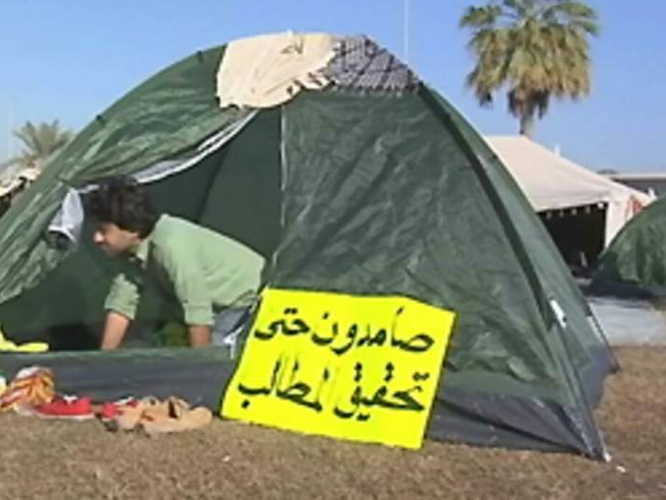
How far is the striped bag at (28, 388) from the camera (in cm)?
578.9
